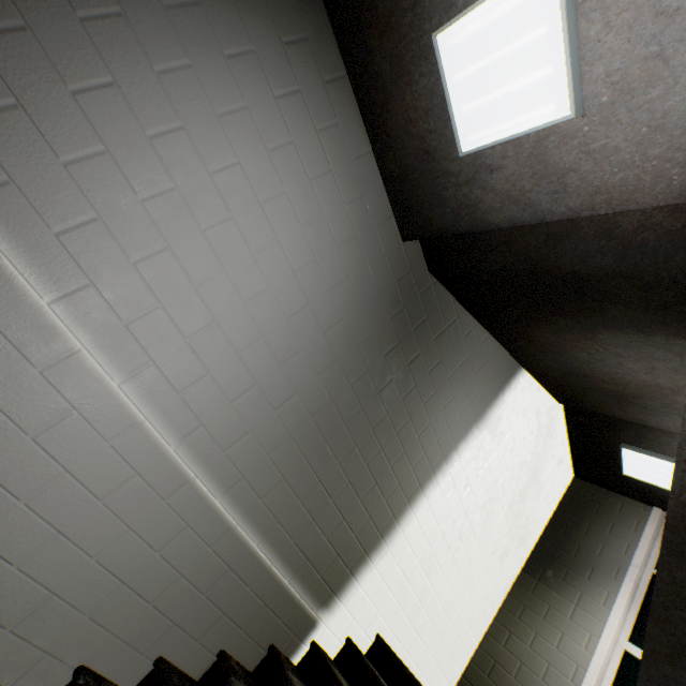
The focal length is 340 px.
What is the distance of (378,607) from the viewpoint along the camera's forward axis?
2.72 metres

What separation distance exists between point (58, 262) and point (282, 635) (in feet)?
7.99

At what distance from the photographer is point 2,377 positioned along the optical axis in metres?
1.25

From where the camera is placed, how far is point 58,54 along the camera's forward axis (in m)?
1.23

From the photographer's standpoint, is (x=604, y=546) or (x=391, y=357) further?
(x=604, y=546)

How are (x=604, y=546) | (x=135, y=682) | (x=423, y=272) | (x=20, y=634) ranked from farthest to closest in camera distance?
1. (x=604, y=546)
2. (x=423, y=272)
3. (x=135, y=682)
4. (x=20, y=634)

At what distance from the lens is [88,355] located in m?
1.39

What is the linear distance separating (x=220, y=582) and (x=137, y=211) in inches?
75.5

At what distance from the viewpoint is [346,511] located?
2373 millimetres

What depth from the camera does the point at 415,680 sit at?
7.92 ft

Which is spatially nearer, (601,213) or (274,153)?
(601,213)

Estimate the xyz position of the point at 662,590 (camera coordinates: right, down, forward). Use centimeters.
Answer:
(119, 92, 127)

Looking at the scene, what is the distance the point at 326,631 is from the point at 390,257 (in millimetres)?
2638

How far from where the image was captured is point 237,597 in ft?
6.40

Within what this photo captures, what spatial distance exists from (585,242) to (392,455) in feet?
5.92

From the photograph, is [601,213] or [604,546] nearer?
[601,213]

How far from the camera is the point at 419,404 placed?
2.69m

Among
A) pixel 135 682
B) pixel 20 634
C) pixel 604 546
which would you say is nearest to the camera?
pixel 20 634

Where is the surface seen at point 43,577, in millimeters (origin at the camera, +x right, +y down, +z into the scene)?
(-1224, 957, 1401)

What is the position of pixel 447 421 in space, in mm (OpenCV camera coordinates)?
(897, 677, 2945)

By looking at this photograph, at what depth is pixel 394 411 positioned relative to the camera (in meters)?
2.53

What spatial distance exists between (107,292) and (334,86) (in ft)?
5.24

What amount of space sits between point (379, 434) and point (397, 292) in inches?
40.3
